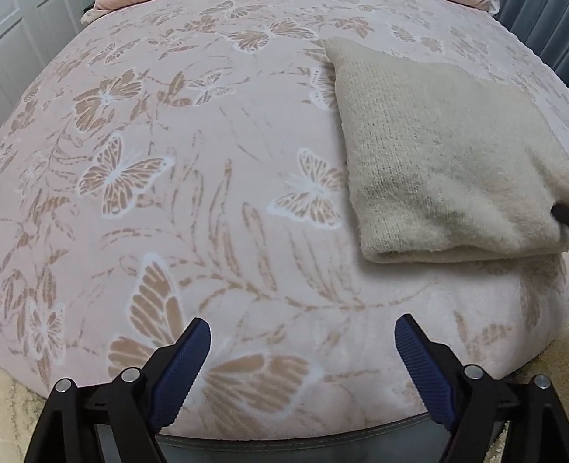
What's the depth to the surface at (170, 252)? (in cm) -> 18.6
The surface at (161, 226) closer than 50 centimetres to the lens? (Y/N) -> Y
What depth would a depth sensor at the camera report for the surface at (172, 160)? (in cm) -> 22.9
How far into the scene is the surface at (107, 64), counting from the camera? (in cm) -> 34.1
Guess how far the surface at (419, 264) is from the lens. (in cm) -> 18.4
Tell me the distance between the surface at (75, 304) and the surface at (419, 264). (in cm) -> 27.9
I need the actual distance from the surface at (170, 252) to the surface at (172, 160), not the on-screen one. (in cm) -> 9.3
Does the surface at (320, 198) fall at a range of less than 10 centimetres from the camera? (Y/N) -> N
